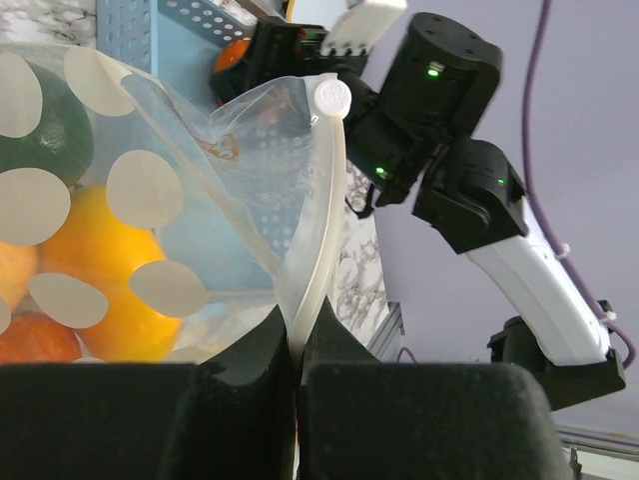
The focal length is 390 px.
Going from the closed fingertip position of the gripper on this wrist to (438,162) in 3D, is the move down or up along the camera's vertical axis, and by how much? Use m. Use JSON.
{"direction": "up", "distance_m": 0.081}

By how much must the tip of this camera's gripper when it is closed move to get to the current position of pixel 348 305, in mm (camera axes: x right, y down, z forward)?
(55, 93, 577)

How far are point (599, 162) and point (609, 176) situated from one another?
29mm

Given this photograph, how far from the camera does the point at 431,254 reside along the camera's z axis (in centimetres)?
85.8

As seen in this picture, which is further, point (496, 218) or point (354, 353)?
point (496, 218)

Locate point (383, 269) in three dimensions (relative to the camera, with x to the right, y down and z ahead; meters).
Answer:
(0.141, 0.056, 0.911)

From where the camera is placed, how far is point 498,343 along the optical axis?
48.0cm

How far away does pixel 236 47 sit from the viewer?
40.0 cm

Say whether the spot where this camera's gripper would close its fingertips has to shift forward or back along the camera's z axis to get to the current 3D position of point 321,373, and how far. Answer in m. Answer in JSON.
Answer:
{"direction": "back", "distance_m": 0.115}

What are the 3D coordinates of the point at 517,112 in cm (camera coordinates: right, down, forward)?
(34.8, -23.8, 69.6)

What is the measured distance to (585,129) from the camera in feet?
2.152

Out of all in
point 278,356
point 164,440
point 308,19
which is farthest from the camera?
point 308,19

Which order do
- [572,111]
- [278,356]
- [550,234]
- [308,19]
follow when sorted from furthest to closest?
1. [572,111]
2. [308,19]
3. [550,234]
4. [278,356]

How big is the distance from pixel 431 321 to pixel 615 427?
40.0cm

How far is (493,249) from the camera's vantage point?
319 millimetres

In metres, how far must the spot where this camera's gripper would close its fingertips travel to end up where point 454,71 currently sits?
0.182

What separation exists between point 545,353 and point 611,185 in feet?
1.430

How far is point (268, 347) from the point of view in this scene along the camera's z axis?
3.41 inches

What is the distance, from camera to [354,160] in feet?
1.033

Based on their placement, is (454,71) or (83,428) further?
(454,71)

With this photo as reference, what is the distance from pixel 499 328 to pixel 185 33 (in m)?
0.796

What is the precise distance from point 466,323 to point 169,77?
2.524 ft

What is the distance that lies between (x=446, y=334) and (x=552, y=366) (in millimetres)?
529

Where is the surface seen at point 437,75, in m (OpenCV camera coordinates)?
(0.073, -0.108, 0.247)

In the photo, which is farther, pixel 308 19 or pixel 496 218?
pixel 308 19

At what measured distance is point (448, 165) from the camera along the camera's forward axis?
294 mm

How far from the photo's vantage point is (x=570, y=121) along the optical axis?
66.2 centimetres
